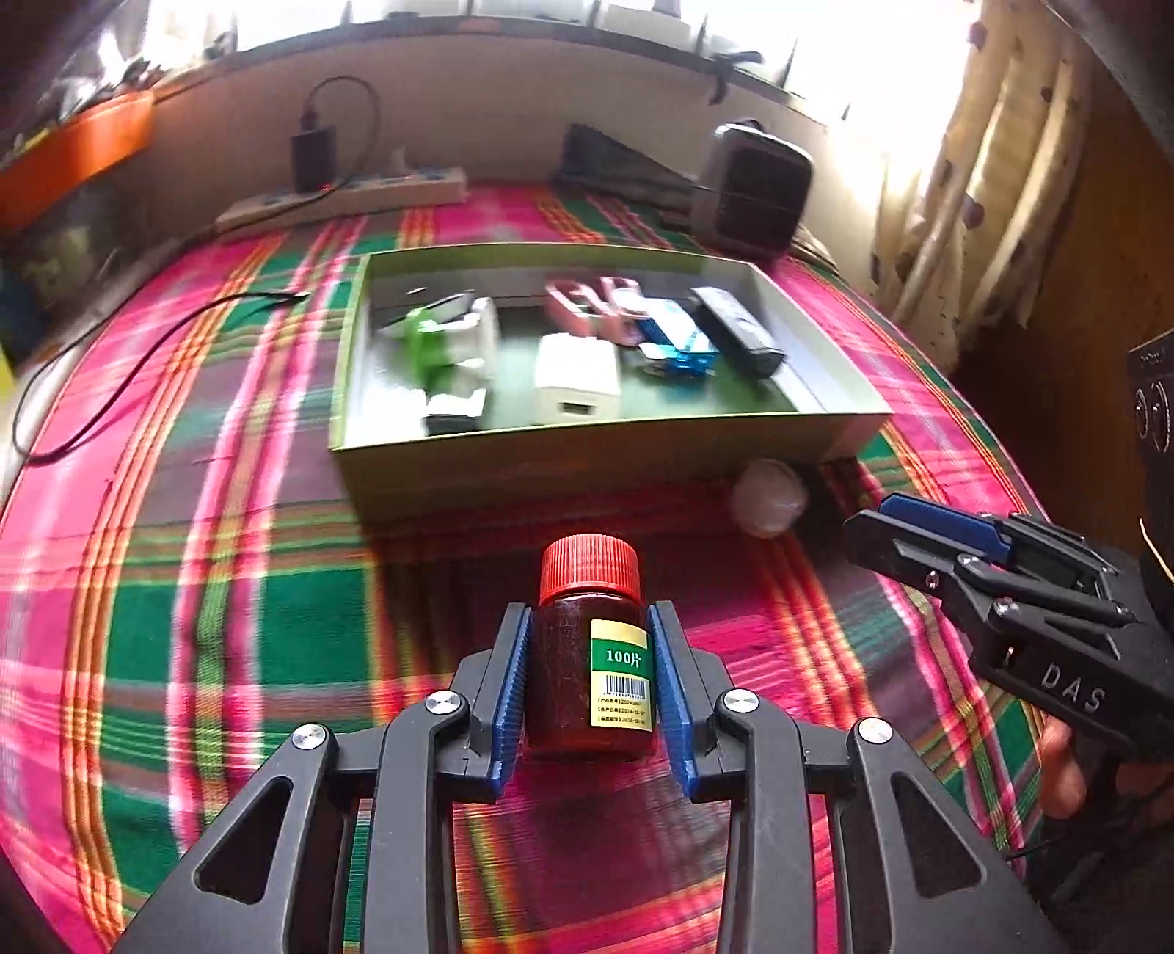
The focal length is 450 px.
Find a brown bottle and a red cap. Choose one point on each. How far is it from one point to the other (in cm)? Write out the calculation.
Brown bottle: pixel (588, 677), depth ≈ 9.2 cm
Red cap: pixel (585, 561), depth ≈ 11.4 cm
Offset across the image ≈ 2.2 cm
Depth offset = 11.4 - 9.2 = 2.2 cm
Distance = √(offset across the image² + depth offset²) = √(2.2² + 2.2²) = 3.1 cm
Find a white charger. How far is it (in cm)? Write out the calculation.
Location: (577, 372)
Edge pixels: (534, 378), (619, 378)
Apparent size = 619 - 534 = 85 px
True size ≈ 3.4 cm
Depth = focal length · true size / apparent size = 450 · 3.4 / 85 = 18.0 cm
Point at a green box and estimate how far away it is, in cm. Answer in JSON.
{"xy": [784, 428], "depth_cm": 16.6}
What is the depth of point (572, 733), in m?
0.086
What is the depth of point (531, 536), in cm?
14.9
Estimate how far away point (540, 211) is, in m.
0.366
